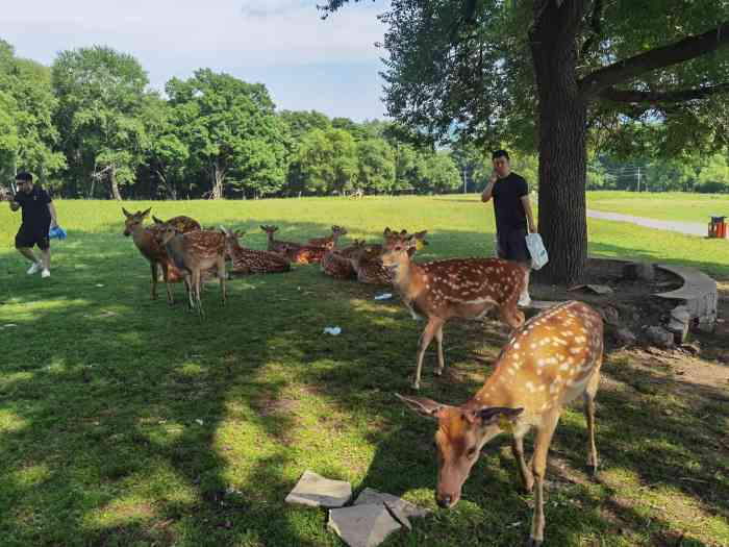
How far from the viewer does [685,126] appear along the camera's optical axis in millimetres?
11109

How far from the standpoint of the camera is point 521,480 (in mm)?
3559

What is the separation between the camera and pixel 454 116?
43.2ft

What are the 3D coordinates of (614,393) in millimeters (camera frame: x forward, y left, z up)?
(5094, -2636, -1260)

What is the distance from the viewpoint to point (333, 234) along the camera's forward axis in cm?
1477

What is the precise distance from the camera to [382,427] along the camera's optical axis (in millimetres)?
4316

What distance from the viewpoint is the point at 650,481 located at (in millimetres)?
3621

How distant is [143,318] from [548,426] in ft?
21.4

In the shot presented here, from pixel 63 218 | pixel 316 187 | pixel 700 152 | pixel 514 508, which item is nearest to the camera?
pixel 514 508

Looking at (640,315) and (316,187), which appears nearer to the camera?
(640,315)

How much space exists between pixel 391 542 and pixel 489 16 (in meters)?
9.74

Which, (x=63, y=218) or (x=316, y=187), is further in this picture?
(x=316, y=187)

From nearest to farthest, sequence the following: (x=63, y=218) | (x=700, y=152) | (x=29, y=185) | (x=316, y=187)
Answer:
1. (x=29, y=185)
2. (x=700, y=152)
3. (x=63, y=218)
4. (x=316, y=187)

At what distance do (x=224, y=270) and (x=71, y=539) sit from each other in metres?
6.25

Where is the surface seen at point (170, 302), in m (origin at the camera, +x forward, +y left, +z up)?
(8.56, 3.44, -0.52)

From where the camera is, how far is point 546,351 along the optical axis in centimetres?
339

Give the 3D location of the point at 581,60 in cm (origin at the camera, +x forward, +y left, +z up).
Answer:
(1142, -512, 501)

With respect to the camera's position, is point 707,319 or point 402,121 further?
point 402,121

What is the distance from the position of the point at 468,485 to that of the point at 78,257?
13.8m

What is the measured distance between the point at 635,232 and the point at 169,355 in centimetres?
2121

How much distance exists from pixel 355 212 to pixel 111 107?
40147 millimetres

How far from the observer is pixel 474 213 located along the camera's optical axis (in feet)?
108

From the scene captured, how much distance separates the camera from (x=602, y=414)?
4648mm
